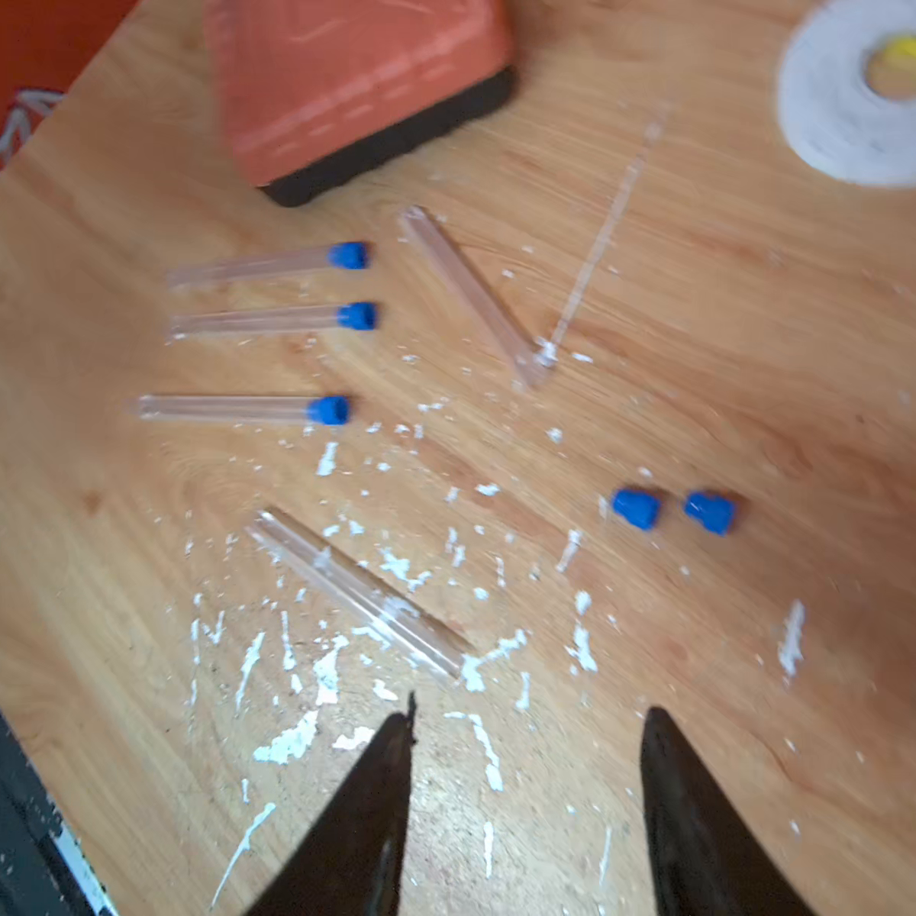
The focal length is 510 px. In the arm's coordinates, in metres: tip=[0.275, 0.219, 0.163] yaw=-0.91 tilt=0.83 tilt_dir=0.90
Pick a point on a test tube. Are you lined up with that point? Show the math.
Test tube: pixel (292, 319)
Where the gripper would land, going straight down: (612, 679)
Error right in the image ≈ -0.200 m
Error up in the image ≈ 0.200 m
Image right, in the arm's axes = (cos(yaw), sin(yaw)) = (cos(-0.91), sin(-0.91)) = (0.614, -0.790)
Image up, in the arm's axes = (-sin(yaw), cos(yaw)) = (0.790, 0.614)
Move = error right × image right + error up × image up = -0.200 × (0.614, -0.790) + 0.200 × (0.790, 0.614) = (0.035, 0.281) m
Target = tip + move = (0.275, 0.219) + (0.035, 0.281) = (0.310, 0.500) m
Distance to move = √(0.035² + 0.281²) = 0.283 m
Lined up (within 0.02 m)? 0.283 ≥ 0.02, so no
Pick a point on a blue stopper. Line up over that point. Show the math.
Blue stopper: pixel (633, 504)
Where the gripper would land, going straight down: (612, 679)
Error right in the image ≈ 0.014 m
Error up in the image ≈ 0.072 m
Image right, in the arm's axes = (cos(yaw), sin(yaw)) = (cos(-0.91), sin(-0.91)) = (0.614, -0.790)
Image up, in the arm's axes = (-sin(yaw), cos(yaw)) = (0.790, 0.614)
Move = error right × image right + error up × image up = 0.014 × (0.614, -0.790) + 0.072 × (0.790, 0.614) = (0.065, 0.033) m
Target = tip + move = (0.275, 0.219) + (0.065, 0.033) = (0.340, 0.252) m
Distance to move = √(0.065² + 0.033²) = 0.073 m
Lined up to begin with (within 0.02 m)? 0.073 ≥ 0.02, so no
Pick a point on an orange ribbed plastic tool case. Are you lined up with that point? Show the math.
Orange ribbed plastic tool case: pixel (343, 81)
Where the gripper would land, going straight down: (612, 679)
Error right in the image ≈ -0.142 m
Error up in the image ≈ 0.311 m
Image right, in the arm's axes = (cos(yaw), sin(yaw)) = (cos(-0.91), sin(-0.91)) = (0.614, -0.790)
Image up, in the arm's axes = (-sin(yaw), cos(yaw)) = (0.790, 0.614)
Move = error right × image right + error up × image up = -0.142 × (0.614, -0.790) + 0.311 × (0.790, 0.614) = (0.159, 0.303) m
Target = tip + move = (0.275, 0.219) + (0.159, 0.303) = (0.434, 0.522) m
Distance to move = √(0.159² + 0.303²) = 0.342 m
Lined up (within 0.02 m)? 0.342 ≥ 0.02, so no
